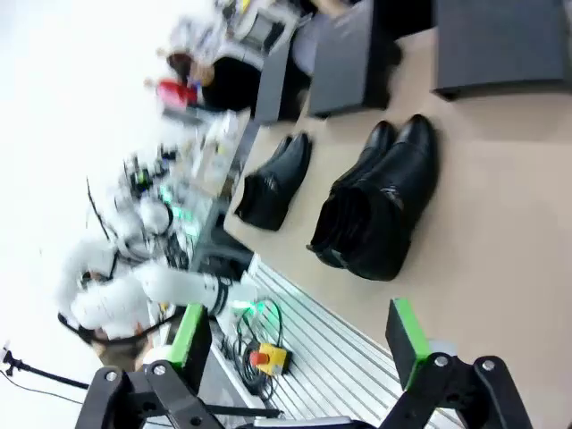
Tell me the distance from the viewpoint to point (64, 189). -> 404 cm
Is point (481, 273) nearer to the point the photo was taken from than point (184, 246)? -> yes
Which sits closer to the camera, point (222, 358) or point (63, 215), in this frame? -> point (222, 358)
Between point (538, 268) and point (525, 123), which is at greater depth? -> point (525, 123)
